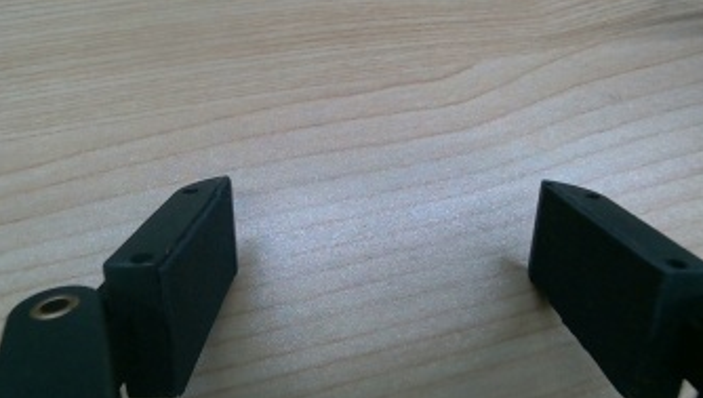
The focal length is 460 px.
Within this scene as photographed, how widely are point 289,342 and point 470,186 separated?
0.191 ft

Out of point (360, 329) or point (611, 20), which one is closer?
point (360, 329)

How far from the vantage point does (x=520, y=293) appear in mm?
105

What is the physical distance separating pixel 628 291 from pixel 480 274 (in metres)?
0.038

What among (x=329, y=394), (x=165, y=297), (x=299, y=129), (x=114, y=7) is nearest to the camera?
(x=165, y=297)

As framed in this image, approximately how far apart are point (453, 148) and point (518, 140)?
18 mm

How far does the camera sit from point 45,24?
140mm

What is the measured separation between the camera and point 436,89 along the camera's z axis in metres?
0.131

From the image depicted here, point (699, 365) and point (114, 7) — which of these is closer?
point (699, 365)

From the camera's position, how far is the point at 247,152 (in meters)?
0.120

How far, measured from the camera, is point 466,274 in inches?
4.18

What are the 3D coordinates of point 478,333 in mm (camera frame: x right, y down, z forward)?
(27, 29, 100)

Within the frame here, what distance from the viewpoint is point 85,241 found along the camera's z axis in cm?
10.7

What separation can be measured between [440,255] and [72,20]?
0.135m

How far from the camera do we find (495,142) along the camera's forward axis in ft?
0.405

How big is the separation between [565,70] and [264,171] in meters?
0.094

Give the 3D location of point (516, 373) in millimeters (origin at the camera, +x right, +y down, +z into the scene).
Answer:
(34, 36, 97)

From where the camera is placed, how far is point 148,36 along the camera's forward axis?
13.9cm

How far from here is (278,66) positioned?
0.134 meters

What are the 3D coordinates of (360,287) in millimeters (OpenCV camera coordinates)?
(2, 20, 104)

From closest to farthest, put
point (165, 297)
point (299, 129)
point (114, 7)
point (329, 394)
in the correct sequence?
point (165, 297) → point (329, 394) → point (299, 129) → point (114, 7)

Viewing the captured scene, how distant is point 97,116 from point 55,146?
0.043 feet

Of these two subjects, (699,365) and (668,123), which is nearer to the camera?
(699,365)
